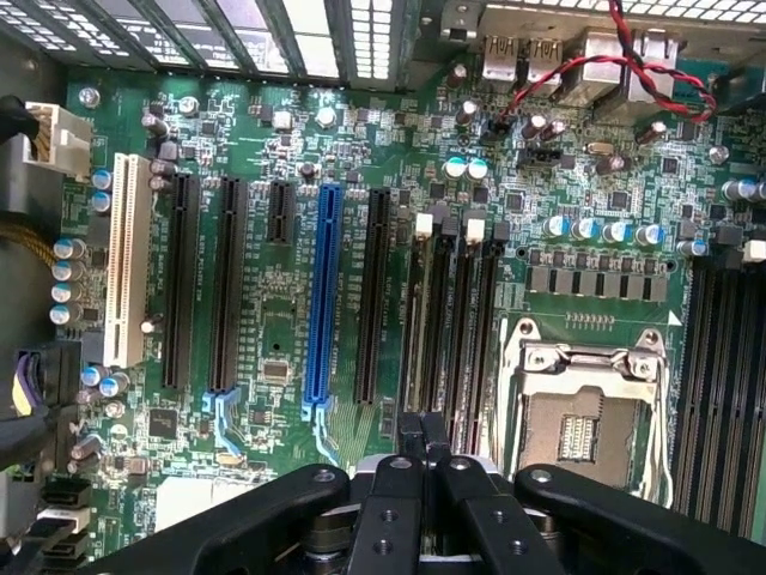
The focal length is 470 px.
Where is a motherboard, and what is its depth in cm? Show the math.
Pixel: (315, 264)
Edge pixels: (65, 313), (690, 296)
Span in the image = √((690 − 65)² + (313 − 296)²) = 625 px
Actual span ≈ 26.7 cm
Distance = focal length × actual span ÷ span in the image = 470 × 26.7 ÷ 625 = 20.1 cm
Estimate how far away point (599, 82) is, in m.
0.174
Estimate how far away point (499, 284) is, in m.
0.204
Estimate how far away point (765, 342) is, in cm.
20.4
